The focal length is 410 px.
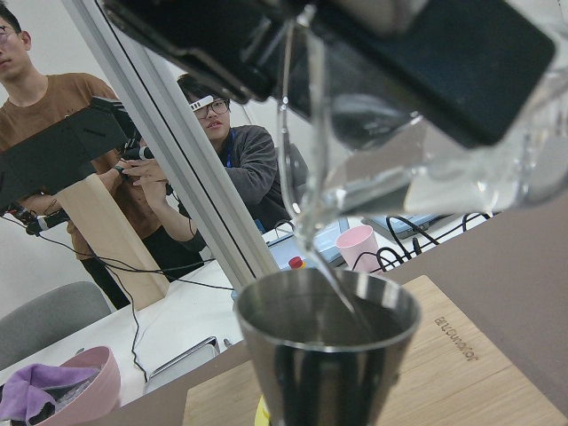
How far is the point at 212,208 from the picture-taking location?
493 mm

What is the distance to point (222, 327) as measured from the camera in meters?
0.877

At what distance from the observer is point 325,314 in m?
0.198

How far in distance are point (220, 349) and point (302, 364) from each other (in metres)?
0.702

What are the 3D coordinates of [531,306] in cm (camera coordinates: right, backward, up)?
(24.2, -40.4, -9.0)

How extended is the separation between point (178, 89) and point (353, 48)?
395mm

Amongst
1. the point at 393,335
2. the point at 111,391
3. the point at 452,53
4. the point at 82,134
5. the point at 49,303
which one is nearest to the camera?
the point at 452,53

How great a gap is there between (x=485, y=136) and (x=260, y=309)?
129mm

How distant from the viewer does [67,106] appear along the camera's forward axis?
5.036 ft

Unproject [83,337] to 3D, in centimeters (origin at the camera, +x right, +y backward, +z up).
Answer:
(-58.8, -120.8, -35.9)

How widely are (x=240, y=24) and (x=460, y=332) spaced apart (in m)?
0.355

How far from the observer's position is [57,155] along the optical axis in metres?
1.045

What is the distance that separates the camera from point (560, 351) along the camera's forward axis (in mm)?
347

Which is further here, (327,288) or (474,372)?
(474,372)

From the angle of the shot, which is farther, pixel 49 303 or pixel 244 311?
pixel 49 303

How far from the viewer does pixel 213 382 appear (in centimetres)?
50.5

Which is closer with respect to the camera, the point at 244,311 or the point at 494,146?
the point at 494,146

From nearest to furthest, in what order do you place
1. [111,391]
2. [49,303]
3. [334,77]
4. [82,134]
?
1. [334,77]
2. [111,391]
3. [82,134]
4. [49,303]

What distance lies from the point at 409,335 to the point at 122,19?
0.151m

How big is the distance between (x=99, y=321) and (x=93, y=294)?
0.293ft

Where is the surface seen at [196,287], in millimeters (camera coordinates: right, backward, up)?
(-244, -1145, -201)

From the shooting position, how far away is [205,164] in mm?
479

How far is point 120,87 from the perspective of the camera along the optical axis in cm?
44.4
